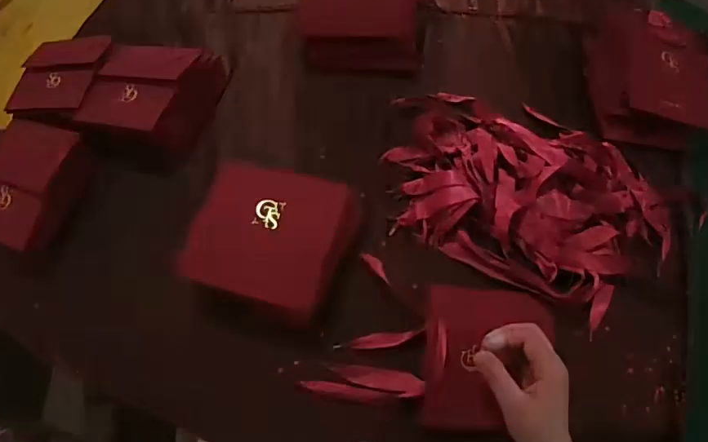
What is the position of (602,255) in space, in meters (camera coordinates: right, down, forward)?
(0.274, 0.030, 0.505)

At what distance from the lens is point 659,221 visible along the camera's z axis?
0.531 metres

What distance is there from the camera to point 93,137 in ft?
1.853

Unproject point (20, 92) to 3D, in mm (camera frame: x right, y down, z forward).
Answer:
(-489, -212, 611)

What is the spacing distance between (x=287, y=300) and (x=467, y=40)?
1.571 feet

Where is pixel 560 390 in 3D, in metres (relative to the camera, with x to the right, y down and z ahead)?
(0.185, 0.145, 0.400)

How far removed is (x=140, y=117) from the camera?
0.568 m

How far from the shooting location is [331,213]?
19.90 inches

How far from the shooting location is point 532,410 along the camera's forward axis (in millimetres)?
393

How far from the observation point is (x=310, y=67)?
2.192 feet

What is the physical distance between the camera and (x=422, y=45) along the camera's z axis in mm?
705

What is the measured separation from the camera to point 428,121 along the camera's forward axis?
1.991 feet

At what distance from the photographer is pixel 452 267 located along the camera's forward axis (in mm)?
515
